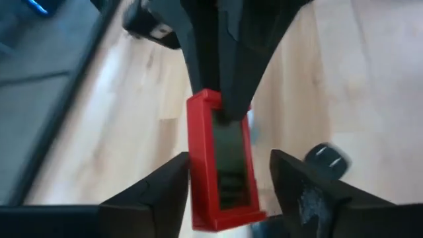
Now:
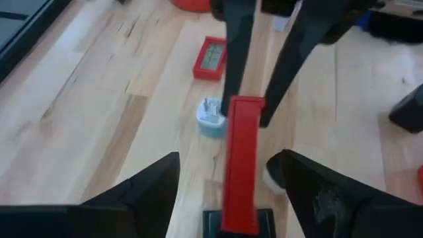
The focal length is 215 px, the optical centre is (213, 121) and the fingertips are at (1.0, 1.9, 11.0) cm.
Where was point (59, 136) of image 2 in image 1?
[109, 170]
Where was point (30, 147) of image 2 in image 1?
[89, 183]
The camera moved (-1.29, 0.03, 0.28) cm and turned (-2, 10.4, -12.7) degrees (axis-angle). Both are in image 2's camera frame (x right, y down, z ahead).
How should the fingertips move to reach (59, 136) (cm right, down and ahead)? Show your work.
Same point in image 1: (109, 170)
Lens distortion: small, but the point shifts too little to triangulate reliably
Depth ≈ 25.4 cm
Right of the camera ≈ -18.4 cm
Down from the camera ≈ 1.8 cm
From the fingertips = (right, down, depth) − fingertips = (-18.4, 1.8, 25.4) − (1.0, 1.9, 11.0) = (-19.4, -0.1, 14.4) cm
Between the fingers? no
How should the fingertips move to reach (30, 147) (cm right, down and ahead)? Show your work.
Same point in image 1: (89, 183)
Lens distortion: small, but the point shifts too little to triangulate reliably
Depth ≈ 25.1 cm
Right of the camera ≈ -21.7 cm
Down from the camera ≈ 3.1 cm
From the fingertips = (right, down, depth) − fingertips = (-21.7, 3.1, 25.1) − (1.0, 1.9, 11.0) = (-22.7, 1.2, 14.1) cm
Between the fingers? no
